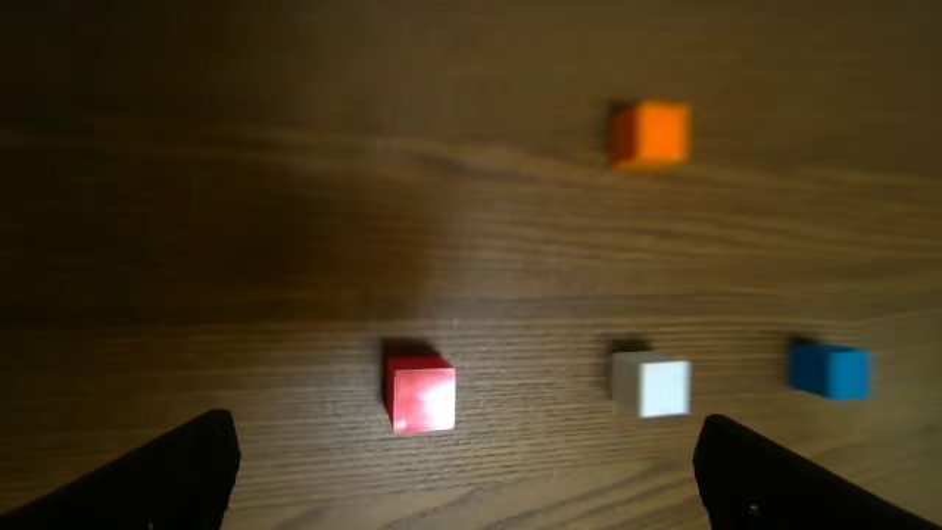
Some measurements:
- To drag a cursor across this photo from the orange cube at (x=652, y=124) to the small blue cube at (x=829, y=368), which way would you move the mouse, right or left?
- Right.
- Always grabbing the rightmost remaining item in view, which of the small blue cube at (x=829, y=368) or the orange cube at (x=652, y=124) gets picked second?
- The orange cube.
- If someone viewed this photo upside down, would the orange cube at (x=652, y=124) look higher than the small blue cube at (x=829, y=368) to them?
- No.
